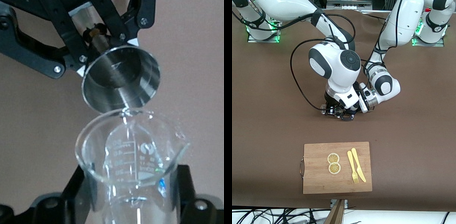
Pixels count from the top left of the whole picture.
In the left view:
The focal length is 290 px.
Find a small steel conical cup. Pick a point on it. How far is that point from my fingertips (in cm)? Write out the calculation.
Where the fingertips would meet: at (135, 180), depth: about 16.4 cm
Small steel conical cup: at (120, 77), depth: about 17.7 cm
Ahead = object depth - fingertip depth = 17.7 - 16.4 = 1.3 cm
Right of the fingertips: about -1.0 cm
Down from the fingertips: about -5.8 cm
Straight-line distance = sqrt(ahead^2 + right^2 + down^2) = sqrt(1.3^2 + (-1.0)^2 + (-5.8)^2) = 6.0 cm
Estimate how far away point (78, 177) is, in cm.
14.1
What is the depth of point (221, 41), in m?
0.314
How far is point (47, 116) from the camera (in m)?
0.323
